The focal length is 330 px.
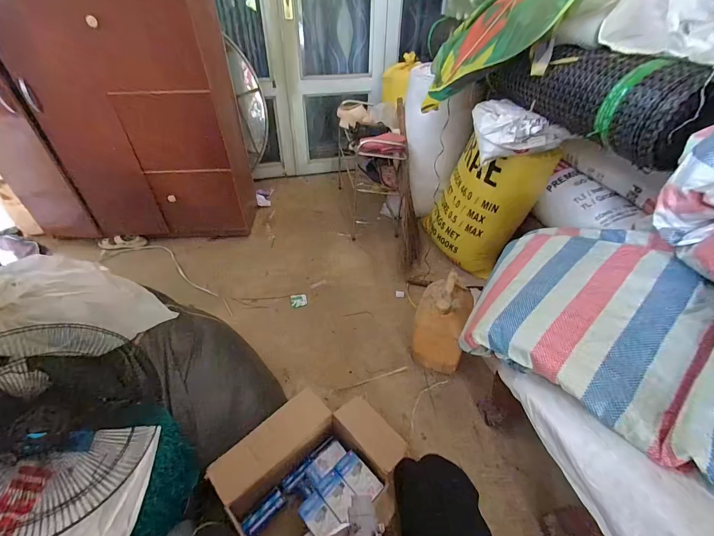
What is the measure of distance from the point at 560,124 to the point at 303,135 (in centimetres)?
163.4

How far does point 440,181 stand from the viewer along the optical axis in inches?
66.85

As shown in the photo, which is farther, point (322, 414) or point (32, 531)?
point (322, 414)

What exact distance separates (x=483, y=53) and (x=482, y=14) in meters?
0.277

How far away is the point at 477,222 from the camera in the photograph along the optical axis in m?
1.566

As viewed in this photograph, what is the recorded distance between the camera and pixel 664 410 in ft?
1.984

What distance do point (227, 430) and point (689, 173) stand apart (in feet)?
4.032

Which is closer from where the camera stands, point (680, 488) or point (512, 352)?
point (680, 488)

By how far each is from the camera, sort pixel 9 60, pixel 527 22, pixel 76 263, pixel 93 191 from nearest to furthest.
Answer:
pixel 76 263, pixel 527 22, pixel 9 60, pixel 93 191

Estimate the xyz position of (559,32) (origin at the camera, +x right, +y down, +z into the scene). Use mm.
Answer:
(640, -745, 1050)

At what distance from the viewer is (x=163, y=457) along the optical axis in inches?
31.52

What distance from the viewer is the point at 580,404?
2.261 ft

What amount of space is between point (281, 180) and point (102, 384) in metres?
1.842

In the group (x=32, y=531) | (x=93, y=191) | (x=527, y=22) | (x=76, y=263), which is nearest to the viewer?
(x=32, y=531)

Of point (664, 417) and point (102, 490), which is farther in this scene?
point (102, 490)

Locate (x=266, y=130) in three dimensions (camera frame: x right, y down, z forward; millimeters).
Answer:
(-595, -903, 2182)

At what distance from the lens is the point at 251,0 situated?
1.991 m

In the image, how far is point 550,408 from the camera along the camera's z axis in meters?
0.725

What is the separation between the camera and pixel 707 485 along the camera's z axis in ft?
1.748

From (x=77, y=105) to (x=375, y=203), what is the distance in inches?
59.31

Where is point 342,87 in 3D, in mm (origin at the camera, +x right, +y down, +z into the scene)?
(-96, -1187, 2179)

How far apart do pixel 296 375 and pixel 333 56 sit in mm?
2170

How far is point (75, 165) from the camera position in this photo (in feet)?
5.078
